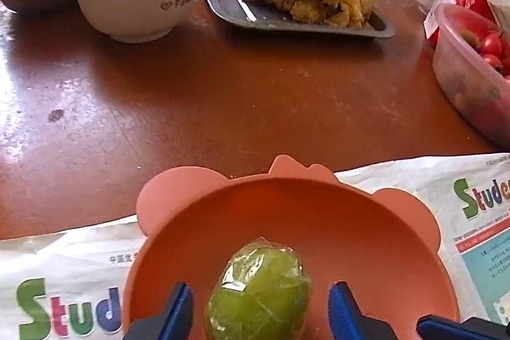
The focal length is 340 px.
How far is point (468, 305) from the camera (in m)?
0.178
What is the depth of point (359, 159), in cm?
22.5
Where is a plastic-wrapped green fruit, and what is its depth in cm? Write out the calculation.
Position in the image: (254, 315)
Opposite edges: (210, 297), (305, 314)
Apparent span = √((305 - 210)² + (314 - 297)²) = 97 px
Physical span ≈ 3.7 cm
Distance = focal length × physical span / apparent span = 340 × 3.7 / 97 = 13.0 cm
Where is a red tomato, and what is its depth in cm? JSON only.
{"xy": [492, 44], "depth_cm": 28.8}
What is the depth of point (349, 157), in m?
0.224
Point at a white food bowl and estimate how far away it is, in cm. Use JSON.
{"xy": [129, 20], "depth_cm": 21.5}
